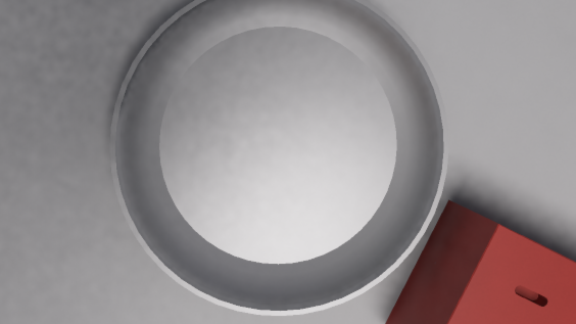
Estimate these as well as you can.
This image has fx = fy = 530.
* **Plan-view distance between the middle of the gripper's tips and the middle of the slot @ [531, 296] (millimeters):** 160
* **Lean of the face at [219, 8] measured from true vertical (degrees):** 51
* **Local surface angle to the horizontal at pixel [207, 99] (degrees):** 0
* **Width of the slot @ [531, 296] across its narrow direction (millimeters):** 5
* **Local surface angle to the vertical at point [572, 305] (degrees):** 90
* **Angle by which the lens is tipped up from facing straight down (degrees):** 9
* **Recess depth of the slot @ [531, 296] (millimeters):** 8
